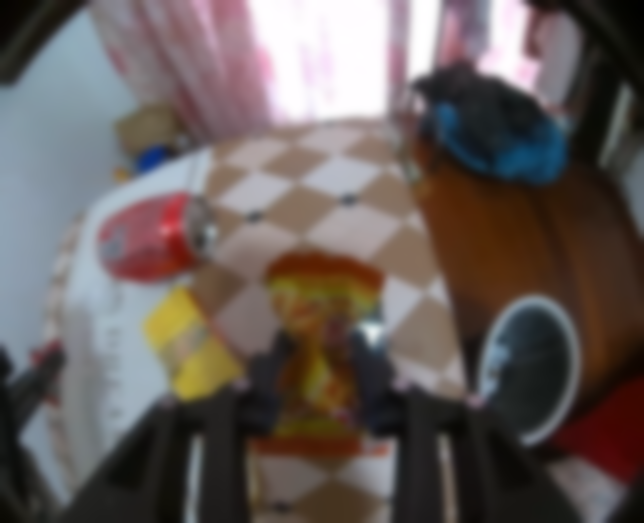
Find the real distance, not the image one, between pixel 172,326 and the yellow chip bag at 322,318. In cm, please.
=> 13.2 centimetres
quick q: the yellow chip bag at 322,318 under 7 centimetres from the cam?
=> No
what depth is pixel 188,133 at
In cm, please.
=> 67.4 centimetres
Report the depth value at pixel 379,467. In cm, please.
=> 12.4 centimetres
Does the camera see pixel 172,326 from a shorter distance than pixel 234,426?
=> No
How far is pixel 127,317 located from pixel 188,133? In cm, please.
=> 76.5 centimetres
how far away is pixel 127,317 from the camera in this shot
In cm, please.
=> 18.8 centimetres
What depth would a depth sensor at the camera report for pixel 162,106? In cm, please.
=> 61.3 centimetres
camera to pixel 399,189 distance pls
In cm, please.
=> 20.1 centimetres
